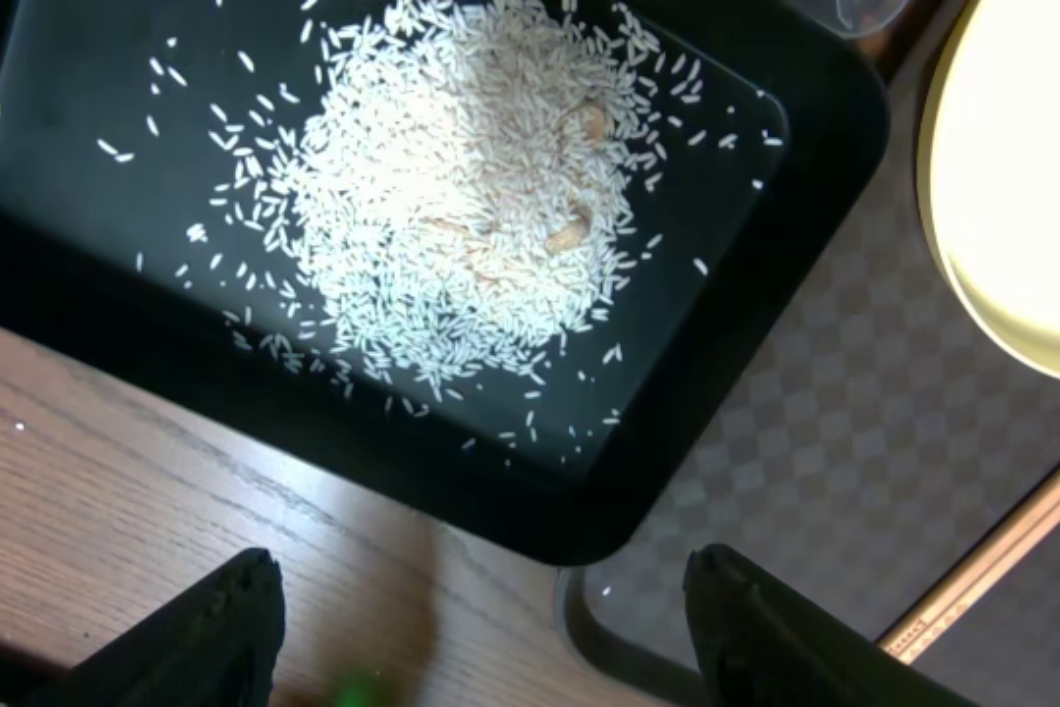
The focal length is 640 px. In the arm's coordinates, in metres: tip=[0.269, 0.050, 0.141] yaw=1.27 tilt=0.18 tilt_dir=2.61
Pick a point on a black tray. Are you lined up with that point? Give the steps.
Black tray: pixel (10, 238)
Going straight down, the gripper lands at: (461, 334)
Error right in the picture ≈ -0.161 m
Error up in the picture ≈ 0.034 m
Picture right, in the arm's axes = (cos(yaw), sin(yaw)) = (cos(1.27), sin(1.27)) = (0.296, 0.955)
Picture up, in the arm's axes = (-sin(yaw), cos(yaw)) = (-0.955, 0.296)
Move = error right × picture right + error up × picture up = -0.161 × (0.296, 0.955) + 0.034 × (-0.955, 0.296) = (-0.080, -0.144) m
New position = tip + move = (0.269, 0.050) + (-0.080, -0.144) = (0.189, -0.094) m
Distance to move = √((-0.080)² + (-0.144)²) = 0.165 m
Lined up (within 0.02 m)? 0.165 ≥ 0.02, so no
